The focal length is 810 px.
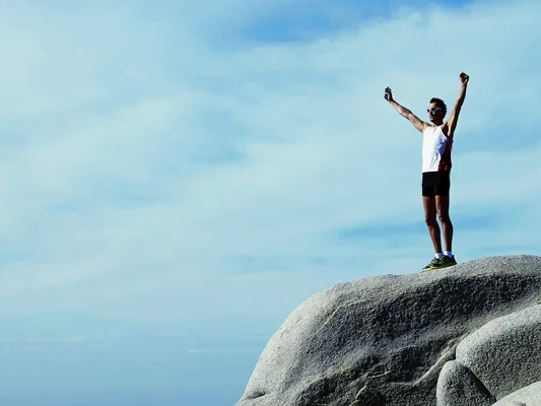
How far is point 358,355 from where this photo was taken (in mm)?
10159

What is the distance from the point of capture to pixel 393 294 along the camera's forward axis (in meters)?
10.5

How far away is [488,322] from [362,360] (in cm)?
165

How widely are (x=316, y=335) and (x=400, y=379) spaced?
3.84ft

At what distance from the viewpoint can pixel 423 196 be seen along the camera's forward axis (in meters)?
11.8

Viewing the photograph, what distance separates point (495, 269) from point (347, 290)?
194 cm

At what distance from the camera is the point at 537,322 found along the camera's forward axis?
9545mm

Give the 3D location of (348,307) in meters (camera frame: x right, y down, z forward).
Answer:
(1.00, 1.33, 10.41)

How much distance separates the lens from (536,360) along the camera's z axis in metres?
9.47

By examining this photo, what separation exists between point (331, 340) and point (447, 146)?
3.44 meters

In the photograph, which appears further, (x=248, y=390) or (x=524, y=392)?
(x=248, y=390)

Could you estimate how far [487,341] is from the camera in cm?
961

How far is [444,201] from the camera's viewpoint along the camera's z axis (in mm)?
11586

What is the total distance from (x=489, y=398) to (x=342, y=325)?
77.7 inches

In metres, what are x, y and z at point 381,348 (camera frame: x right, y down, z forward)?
(1.39, 1.83, 10.19)

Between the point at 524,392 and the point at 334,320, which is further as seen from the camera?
the point at 334,320

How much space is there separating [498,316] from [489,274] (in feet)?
1.81

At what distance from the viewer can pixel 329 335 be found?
10.3 metres

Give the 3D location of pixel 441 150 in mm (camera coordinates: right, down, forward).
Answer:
(2458, -754, 11727)

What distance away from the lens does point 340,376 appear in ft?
33.0
